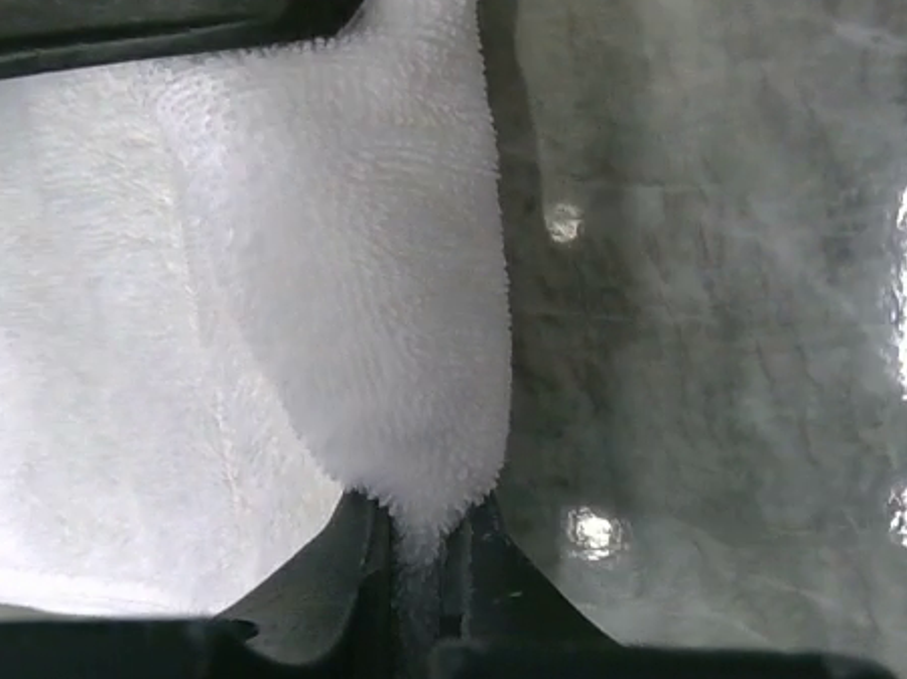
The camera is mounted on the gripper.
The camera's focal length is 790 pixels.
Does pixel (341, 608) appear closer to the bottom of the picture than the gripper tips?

yes

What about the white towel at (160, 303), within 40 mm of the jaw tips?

no

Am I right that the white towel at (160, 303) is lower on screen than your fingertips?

no

